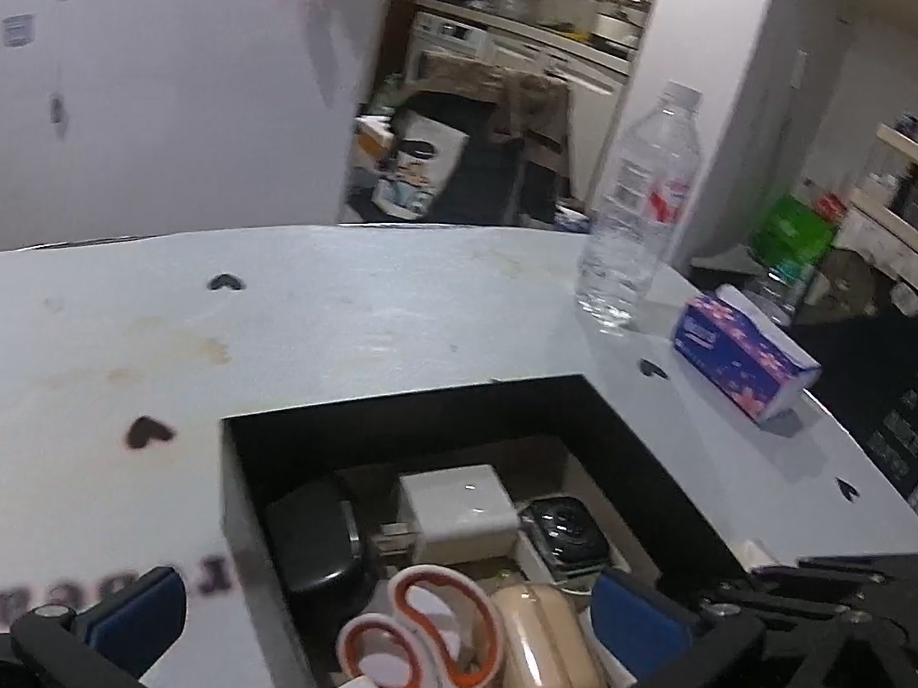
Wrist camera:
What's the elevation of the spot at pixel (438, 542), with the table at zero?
2.5 cm
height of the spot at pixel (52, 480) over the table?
0.0 cm
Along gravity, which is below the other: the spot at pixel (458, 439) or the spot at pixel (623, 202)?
The spot at pixel (458, 439)
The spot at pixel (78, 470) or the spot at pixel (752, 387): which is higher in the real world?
The spot at pixel (752, 387)
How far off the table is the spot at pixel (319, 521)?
4.2 cm
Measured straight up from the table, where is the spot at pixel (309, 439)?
5.1 cm
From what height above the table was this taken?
24.3 cm
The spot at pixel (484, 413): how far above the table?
5.0 cm
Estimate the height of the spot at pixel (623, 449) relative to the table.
5.7 cm
